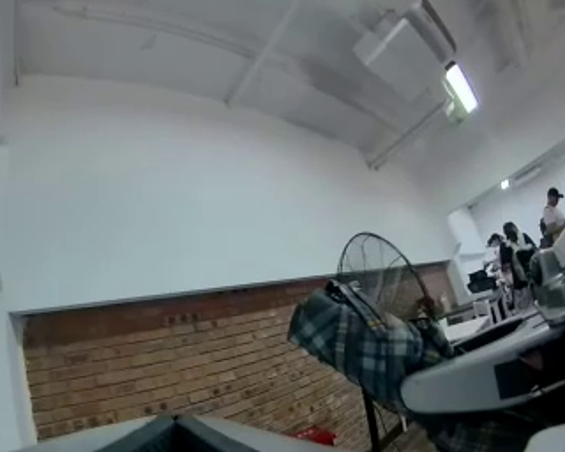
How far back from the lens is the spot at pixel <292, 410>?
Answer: The camera is 1414 mm from the spot at pixel <292, 410>.
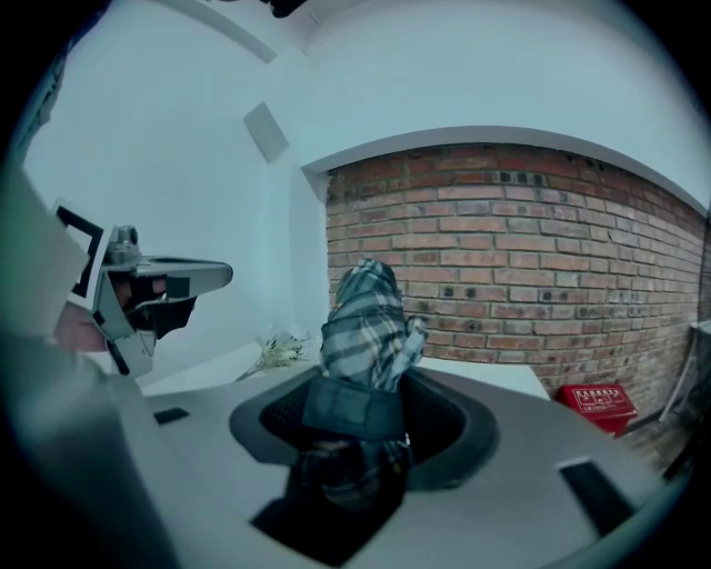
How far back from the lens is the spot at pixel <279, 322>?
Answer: The camera is 659 mm from the spot at pixel <279, 322>.
